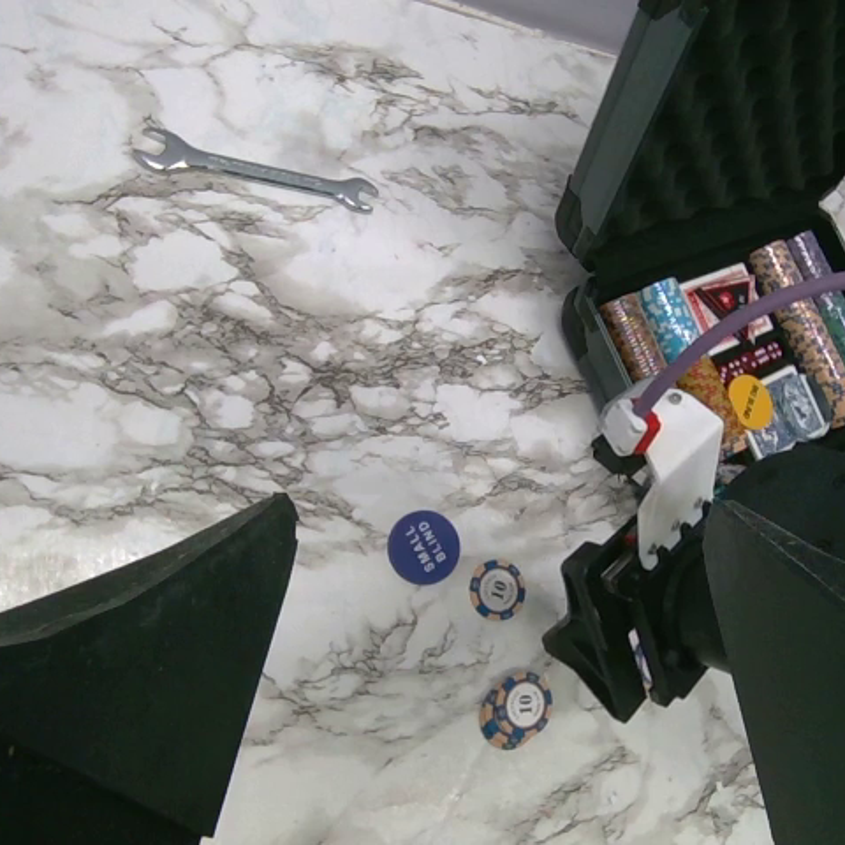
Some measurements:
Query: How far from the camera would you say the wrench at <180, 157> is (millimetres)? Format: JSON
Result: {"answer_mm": 435}
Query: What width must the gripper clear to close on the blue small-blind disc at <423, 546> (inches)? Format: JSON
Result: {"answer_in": 1.9}
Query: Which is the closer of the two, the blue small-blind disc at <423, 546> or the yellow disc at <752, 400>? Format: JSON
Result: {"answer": "blue small-blind disc"}
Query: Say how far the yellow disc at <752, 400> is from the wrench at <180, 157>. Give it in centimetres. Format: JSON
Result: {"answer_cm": 45.6}
